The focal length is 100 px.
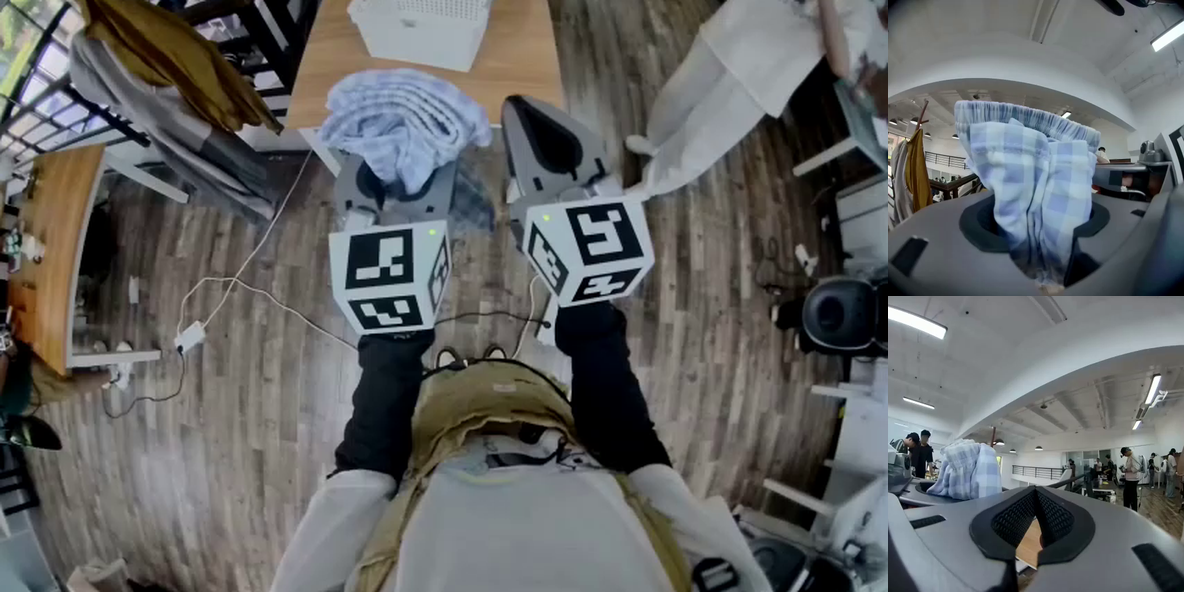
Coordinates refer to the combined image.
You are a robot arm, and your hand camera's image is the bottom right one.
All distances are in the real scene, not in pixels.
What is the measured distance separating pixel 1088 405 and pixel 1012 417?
12.479 feet

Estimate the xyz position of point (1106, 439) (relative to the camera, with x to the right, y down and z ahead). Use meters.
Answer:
(4.400, -0.240, 5.627)

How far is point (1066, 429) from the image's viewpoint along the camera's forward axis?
6.724 m

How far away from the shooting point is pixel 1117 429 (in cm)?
522.5

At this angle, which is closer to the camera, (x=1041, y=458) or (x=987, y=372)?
(x=987, y=372)

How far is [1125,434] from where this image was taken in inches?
191.89

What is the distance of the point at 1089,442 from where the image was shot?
6.235 metres

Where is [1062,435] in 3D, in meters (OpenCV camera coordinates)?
(1.894, -0.570, 7.133)

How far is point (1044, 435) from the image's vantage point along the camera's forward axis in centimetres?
765.4

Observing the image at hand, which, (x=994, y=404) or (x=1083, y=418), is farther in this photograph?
(x=1083, y=418)

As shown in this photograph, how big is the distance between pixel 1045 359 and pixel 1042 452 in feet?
22.256

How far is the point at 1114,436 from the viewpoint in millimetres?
5347

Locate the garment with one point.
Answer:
(964,471)

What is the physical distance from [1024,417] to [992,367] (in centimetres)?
332.5

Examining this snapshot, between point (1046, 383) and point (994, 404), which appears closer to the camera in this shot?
point (1046, 383)

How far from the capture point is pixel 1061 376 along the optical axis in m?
0.873

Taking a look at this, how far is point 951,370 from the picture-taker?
203.6cm

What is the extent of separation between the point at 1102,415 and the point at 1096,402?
0.828 metres
